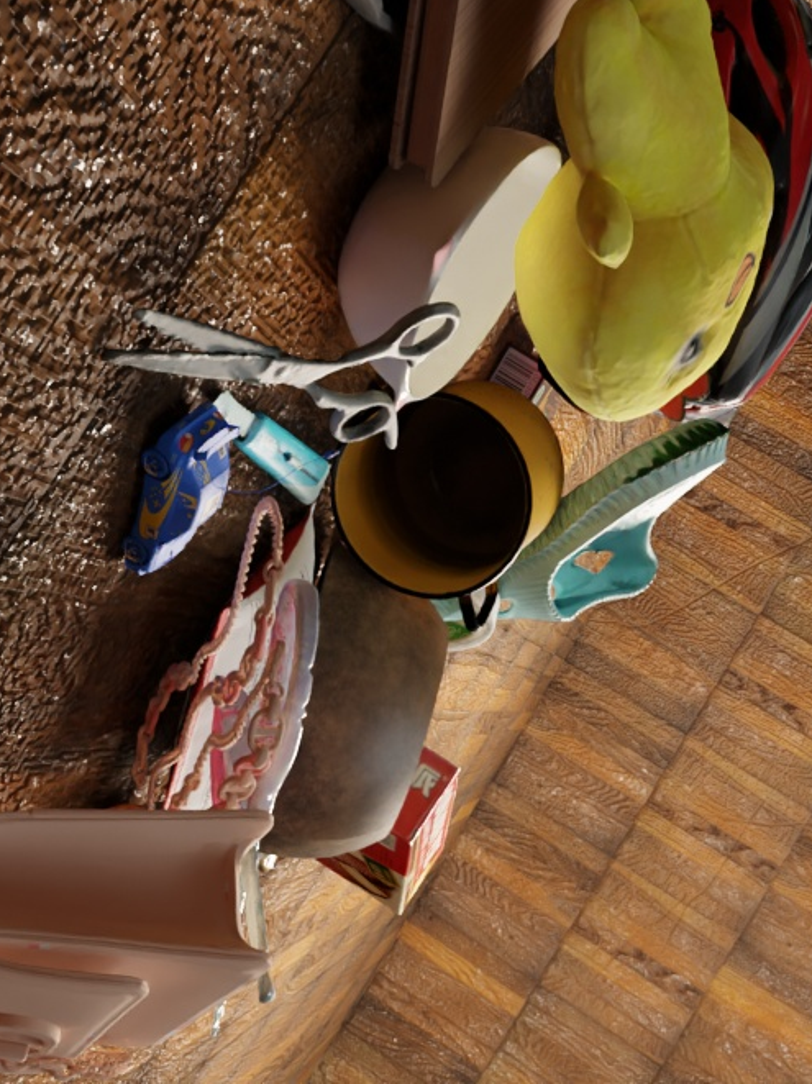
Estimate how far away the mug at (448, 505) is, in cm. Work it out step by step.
Edge pixels: (509, 389), (383, 585)
Actual size across the view: about 11.8 cm
Size in the image = sqrt((509 - 383)^2 + (585 - 389)^2) = 233 px
Focal length: about 1510 px
Depth = focal length * actual size / size in the image = 1510 * 11.8 / 233 = 76.5 cm
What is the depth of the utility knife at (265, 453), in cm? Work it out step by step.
Edge pixels: (213, 403), (322, 486)
Actual size across the view: about 5.6 cm
Size in the image = sqrt((322 - 213)^2 + (486 - 403)^2) = 137 px
Depth = focal length * actual size / size in the image = 1510 * 5.6 / 137 = 61.7 cm
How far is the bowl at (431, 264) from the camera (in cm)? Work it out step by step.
Edge pixels: (506, 129), (407, 398)
Actual size across the view: about 11.4 cm
Size in the image = sqrt((506 - 407)^2 + (398 - 129)^2) = 287 px
Depth = focal length * actual size / size in the image = 1510 * 11.4 / 287 = 60.0 cm
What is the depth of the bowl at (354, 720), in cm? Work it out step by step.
Edge pixels: (352, 552), (285, 857)
Actual size across the view: about 16.1 cm
Size in the image = sqrt((352 - 285)^2 + (857 - 552)^2) = 312 px
Depth = focal length * actual size / size in the image = 1510 * 16.1 / 312 = 77.9 cm
